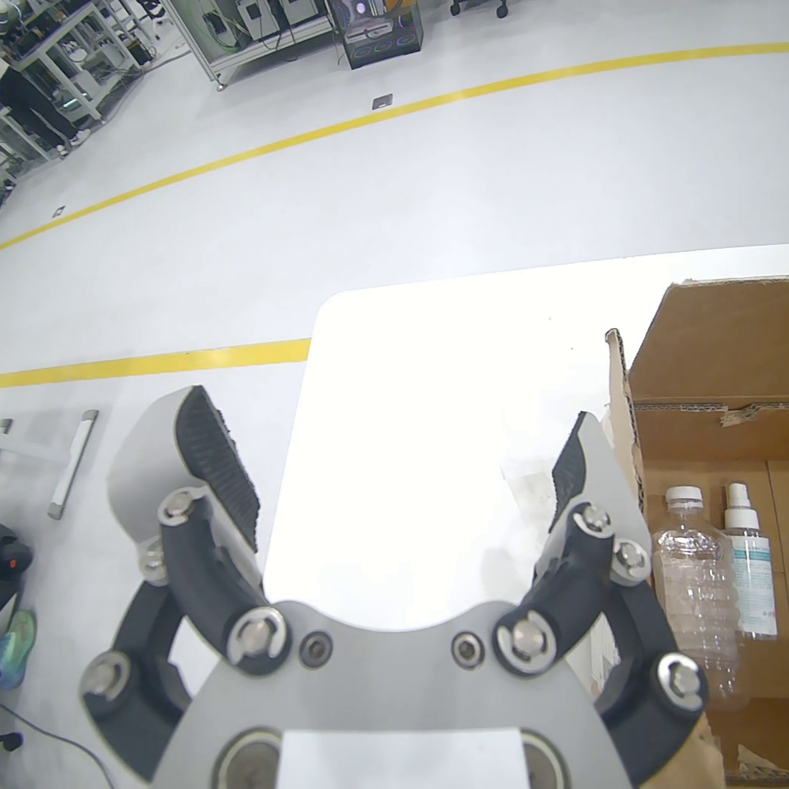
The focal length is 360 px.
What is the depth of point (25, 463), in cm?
157.7
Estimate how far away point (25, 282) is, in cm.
232.1
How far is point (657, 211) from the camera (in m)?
1.208
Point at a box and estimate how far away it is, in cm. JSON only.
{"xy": [756, 382], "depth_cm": 22.3}
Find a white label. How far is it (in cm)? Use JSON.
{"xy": [753, 551], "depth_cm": 30.1}
